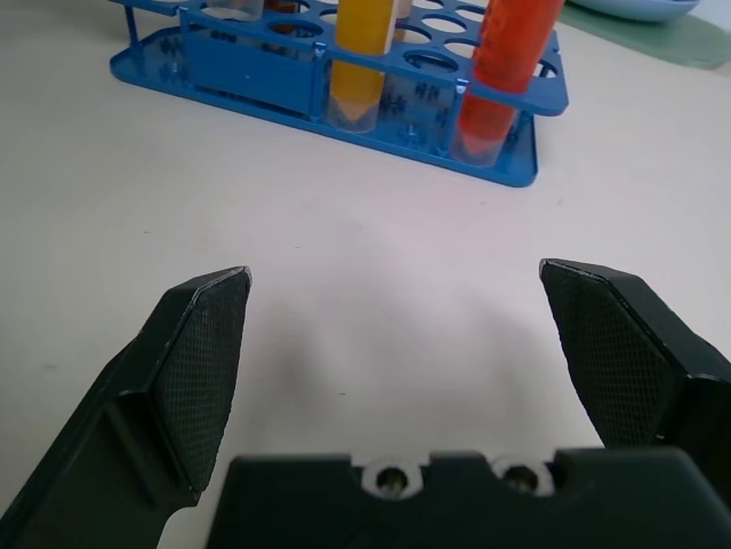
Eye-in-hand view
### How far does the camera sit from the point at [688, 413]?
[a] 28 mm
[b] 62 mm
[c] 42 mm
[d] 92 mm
b

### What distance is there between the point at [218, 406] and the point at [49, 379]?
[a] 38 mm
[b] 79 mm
b

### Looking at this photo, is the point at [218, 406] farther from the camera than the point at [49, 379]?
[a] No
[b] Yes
a

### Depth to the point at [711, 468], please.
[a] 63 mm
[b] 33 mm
a

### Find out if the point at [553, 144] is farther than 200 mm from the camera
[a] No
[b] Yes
b

